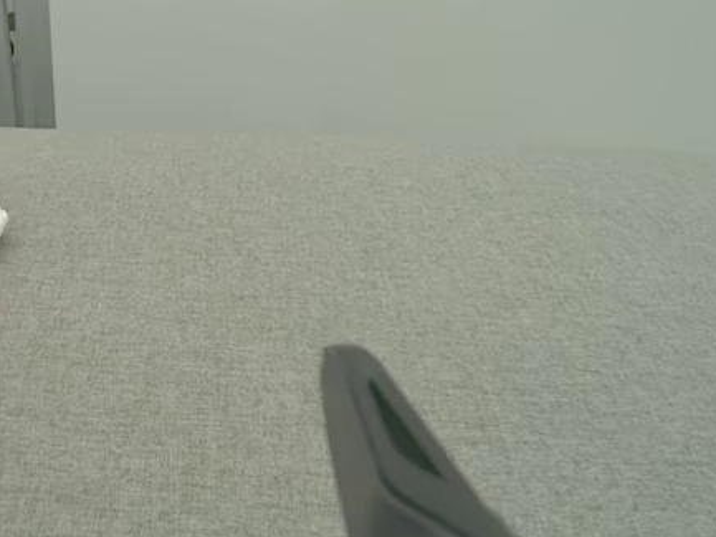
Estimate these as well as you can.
**Question:** Pixel <458, 37> vs pixel <549, 453>: is the first one farther from the camera?
**Answer:** Yes.

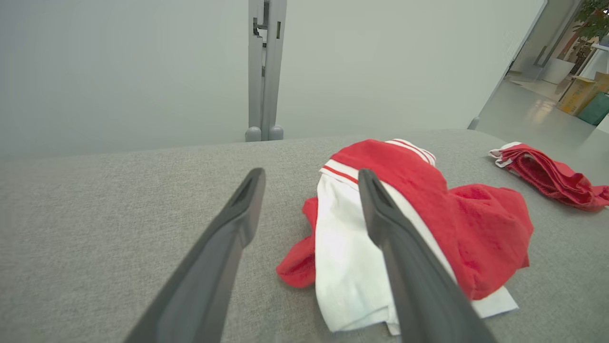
**Question:** Pixel <379, 78> vs pixel <203, 58>: is the first one farther from the camera?
**Answer:** Yes.

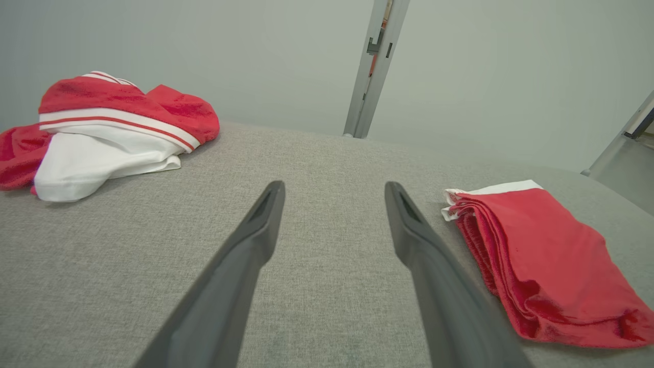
**Question:** Pixel <134, 314> vs pixel <218, 187>: is the first one farther from the camera?
**Answer:** No.

